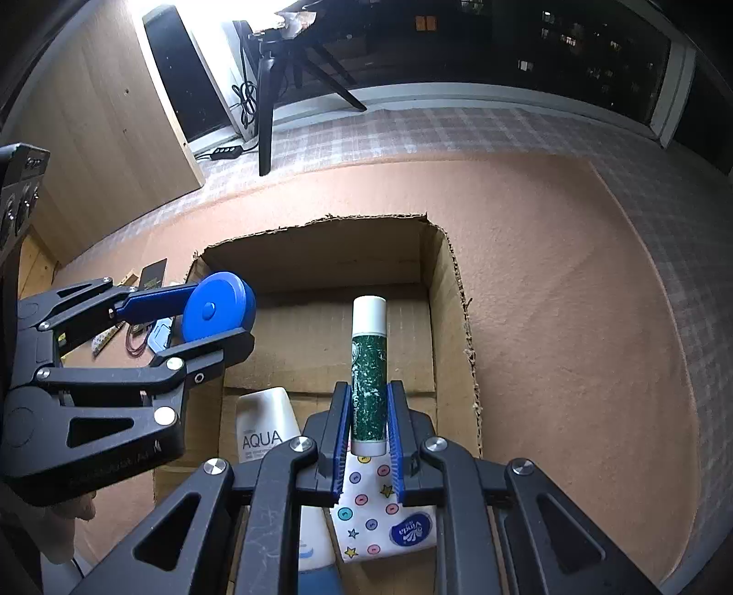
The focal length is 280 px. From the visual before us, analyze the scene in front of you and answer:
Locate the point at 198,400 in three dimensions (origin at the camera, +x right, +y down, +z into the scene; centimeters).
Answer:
(-11.7, 5.8, 16.2)

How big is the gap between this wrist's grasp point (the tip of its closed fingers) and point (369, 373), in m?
0.02

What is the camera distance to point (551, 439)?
0.14m

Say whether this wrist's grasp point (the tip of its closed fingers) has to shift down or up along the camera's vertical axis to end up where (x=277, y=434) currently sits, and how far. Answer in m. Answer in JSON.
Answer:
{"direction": "down", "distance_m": 0.031}

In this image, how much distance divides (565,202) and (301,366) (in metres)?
0.29

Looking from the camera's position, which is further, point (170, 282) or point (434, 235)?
point (170, 282)

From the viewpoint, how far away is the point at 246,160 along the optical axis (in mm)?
339

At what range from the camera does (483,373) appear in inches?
6.83

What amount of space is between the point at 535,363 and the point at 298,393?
0.17 m

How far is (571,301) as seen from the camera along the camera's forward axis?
0.18m

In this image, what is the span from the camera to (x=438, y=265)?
0.16m

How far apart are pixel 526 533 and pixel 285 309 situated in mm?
202

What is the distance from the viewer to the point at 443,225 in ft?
0.75

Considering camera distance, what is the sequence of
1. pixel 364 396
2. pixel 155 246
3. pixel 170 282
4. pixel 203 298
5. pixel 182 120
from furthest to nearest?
pixel 182 120, pixel 155 246, pixel 170 282, pixel 203 298, pixel 364 396

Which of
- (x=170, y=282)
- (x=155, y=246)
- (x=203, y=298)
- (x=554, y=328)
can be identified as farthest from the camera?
(x=155, y=246)

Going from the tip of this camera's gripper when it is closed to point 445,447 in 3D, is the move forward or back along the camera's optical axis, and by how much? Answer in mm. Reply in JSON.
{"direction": "back", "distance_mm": 55}

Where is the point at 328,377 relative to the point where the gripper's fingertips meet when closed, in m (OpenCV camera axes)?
(-0.027, 0.004, 0.054)

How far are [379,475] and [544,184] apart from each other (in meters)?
0.31

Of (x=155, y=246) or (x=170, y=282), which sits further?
(x=155, y=246)

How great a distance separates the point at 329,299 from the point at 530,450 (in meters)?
0.18

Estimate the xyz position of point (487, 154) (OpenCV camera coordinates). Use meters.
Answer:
(0.139, -0.188, 0.266)

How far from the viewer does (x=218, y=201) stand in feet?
0.98

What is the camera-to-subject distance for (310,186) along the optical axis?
27.6cm

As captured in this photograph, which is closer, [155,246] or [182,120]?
[155,246]

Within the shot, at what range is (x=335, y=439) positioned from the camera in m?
0.08

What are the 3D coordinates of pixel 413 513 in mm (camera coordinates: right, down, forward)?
(23, 98, 115)

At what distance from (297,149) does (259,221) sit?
0.463 ft
